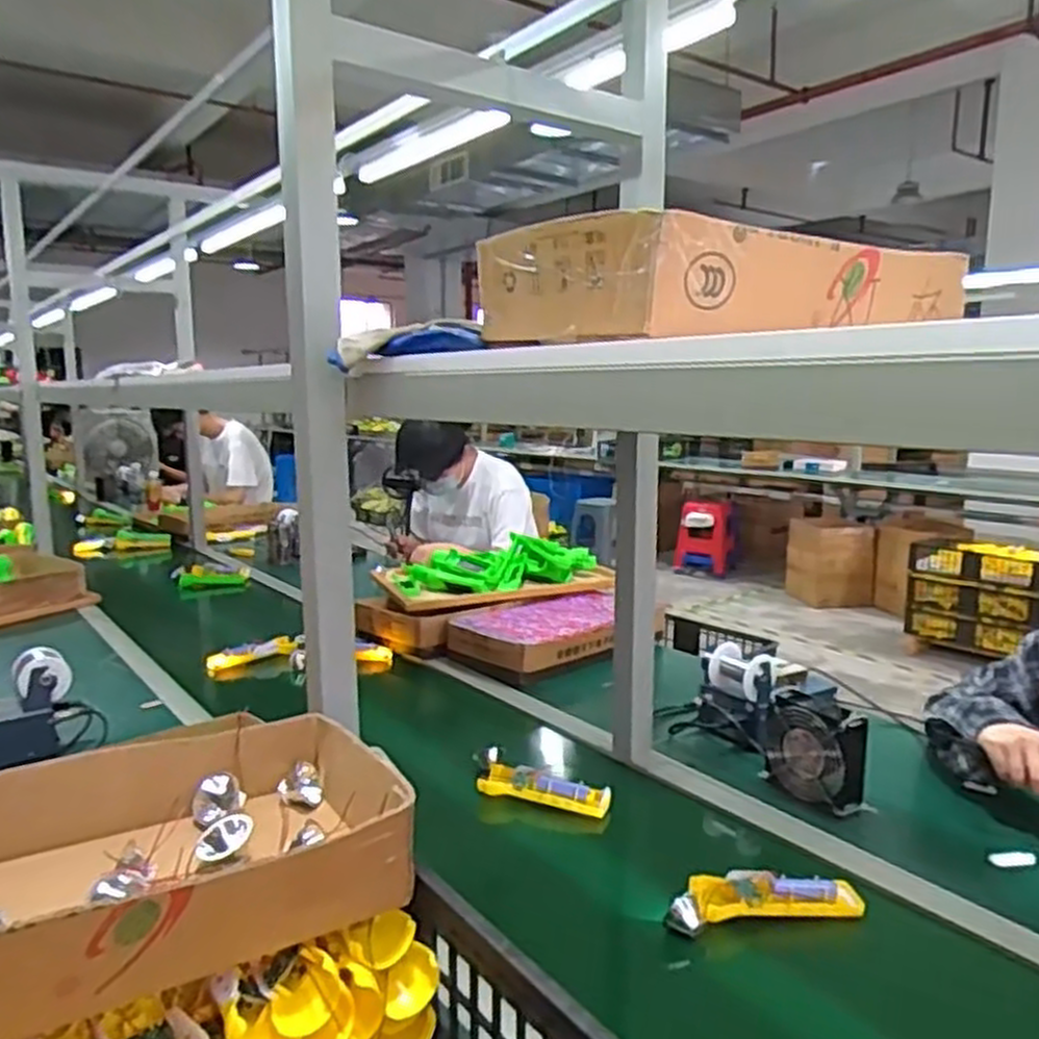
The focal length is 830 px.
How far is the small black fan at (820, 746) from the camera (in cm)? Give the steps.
Endpoints: (813, 674), (813, 806)
True size: about 16.6 cm
Size in the image = 806 - 674 = 132 px
Distance = focal length * true size / size in the image = 830 * 16.6 / 132 = 104.4 cm
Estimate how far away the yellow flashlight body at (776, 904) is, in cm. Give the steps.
Endpoints: (663, 919), (861, 898)
True size: about 19.9 cm
Size in the image = sqrt((861 - 663)^2 + (919 - 898)^2) = 199 px
Distance = focal length * true size / size in the image = 830 * 19.9 / 199 = 83.0 cm
